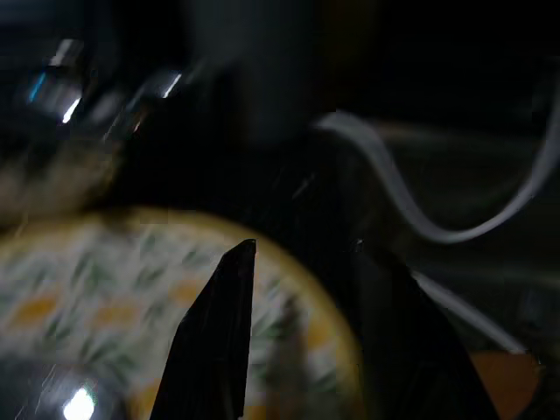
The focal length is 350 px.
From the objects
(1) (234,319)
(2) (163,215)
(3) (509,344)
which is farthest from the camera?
(3) (509,344)

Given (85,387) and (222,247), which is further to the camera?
(222,247)

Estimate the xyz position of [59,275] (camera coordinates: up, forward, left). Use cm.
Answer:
(-3.3, 17.8, 11.4)

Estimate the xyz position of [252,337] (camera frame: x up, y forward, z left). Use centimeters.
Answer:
(-5.8, 16.1, 1.3)

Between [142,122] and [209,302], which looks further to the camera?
[142,122]

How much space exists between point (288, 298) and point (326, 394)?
48 millimetres

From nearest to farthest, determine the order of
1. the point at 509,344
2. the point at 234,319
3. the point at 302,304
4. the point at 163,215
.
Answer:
the point at 234,319
the point at 302,304
the point at 163,215
the point at 509,344

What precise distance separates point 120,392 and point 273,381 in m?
0.06

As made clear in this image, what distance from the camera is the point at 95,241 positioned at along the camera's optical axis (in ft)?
0.64

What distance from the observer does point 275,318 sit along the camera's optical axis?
0.550 feet

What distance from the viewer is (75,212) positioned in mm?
202

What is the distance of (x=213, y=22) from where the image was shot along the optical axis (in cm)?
25.3

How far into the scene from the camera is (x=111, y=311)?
166 millimetres

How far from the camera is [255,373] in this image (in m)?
0.15

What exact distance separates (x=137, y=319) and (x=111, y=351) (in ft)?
0.06

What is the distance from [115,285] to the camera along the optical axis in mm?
176

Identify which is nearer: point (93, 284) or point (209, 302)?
point (209, 302)

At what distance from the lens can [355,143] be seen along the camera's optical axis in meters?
0.39

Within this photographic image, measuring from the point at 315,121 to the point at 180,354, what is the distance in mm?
327

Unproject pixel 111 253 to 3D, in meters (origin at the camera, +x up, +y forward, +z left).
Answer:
(-0.023, 0.189, 0.092)

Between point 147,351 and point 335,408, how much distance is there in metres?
0.08

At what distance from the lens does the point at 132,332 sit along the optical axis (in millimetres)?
159

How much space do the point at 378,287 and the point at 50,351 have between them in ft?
0.48
